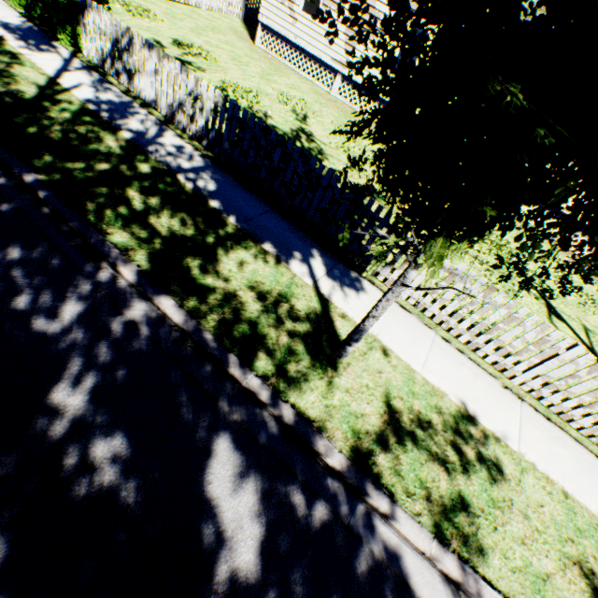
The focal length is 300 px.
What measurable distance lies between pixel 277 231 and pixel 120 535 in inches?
187

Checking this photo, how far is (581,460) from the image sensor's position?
15.8 feet

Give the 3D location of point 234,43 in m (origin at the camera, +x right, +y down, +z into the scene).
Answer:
(-3.03, -12.09, 14.14)

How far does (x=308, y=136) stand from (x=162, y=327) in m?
8.58

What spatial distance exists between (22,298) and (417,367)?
5.35 metres

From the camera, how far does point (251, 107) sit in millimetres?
9664

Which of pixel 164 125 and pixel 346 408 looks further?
pixel 164 125

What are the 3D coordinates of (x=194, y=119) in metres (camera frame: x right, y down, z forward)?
(-2.32, -4.00, 6.66)

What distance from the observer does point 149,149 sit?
5.97 m

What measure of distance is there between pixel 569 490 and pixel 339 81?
16252 mm

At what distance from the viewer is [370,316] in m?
3.71

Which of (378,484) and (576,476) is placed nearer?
(378,484)

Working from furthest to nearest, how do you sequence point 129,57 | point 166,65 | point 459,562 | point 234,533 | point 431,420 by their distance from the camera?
point 129,57
point 166,65
point 431,420
point 459,562
point 234,533

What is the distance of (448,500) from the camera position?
141 inches

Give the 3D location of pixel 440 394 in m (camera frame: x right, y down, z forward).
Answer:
(2.18, 1.48, 4.61)

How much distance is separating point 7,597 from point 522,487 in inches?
216

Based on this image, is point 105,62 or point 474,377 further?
point 105,62

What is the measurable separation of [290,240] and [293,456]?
3736mm

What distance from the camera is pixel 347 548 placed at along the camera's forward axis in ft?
9.87

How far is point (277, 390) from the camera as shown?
3.69m

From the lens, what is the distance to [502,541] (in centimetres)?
350

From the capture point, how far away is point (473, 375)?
5180mm

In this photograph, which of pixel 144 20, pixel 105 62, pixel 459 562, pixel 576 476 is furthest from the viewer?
pixel 144 20
